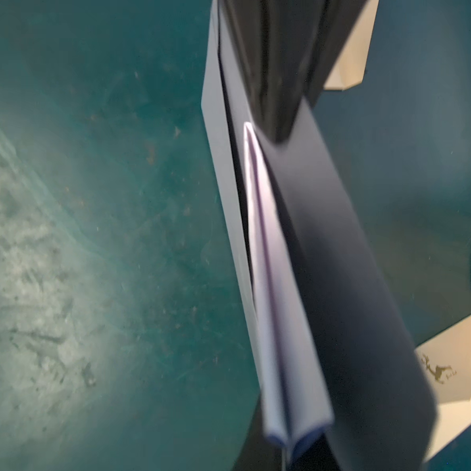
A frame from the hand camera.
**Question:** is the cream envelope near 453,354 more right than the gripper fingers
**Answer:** yep

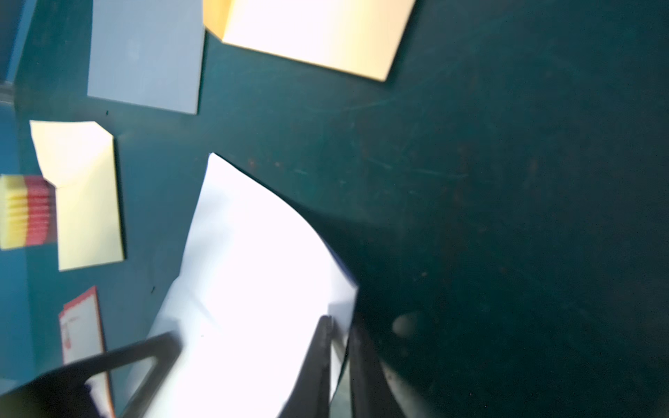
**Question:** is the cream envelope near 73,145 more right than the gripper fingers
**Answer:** nope

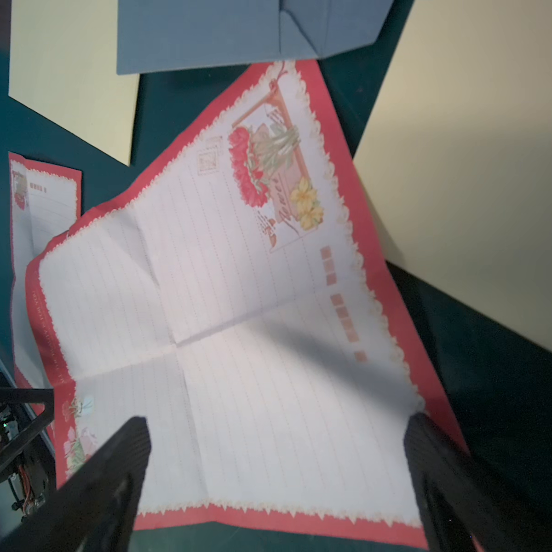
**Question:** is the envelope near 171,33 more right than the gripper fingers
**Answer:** nope

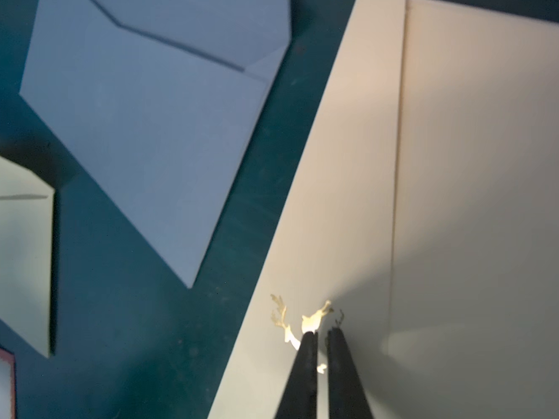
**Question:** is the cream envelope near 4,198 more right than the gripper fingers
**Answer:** nope

